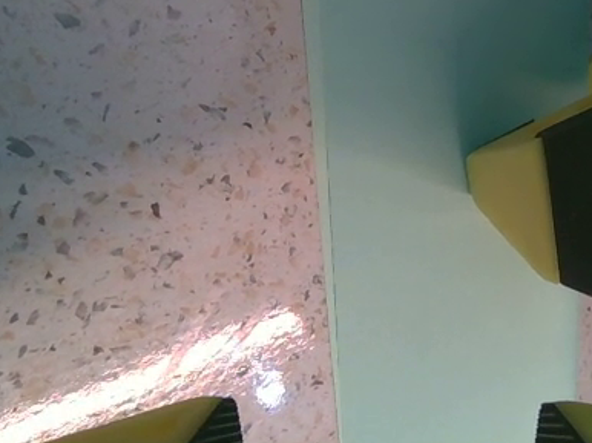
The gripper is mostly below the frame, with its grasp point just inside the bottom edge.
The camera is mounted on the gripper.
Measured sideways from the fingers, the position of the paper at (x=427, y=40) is 1.0 cm right.
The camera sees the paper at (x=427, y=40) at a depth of 16.9 cm.
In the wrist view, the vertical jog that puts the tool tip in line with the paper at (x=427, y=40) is 3.8 cm up.
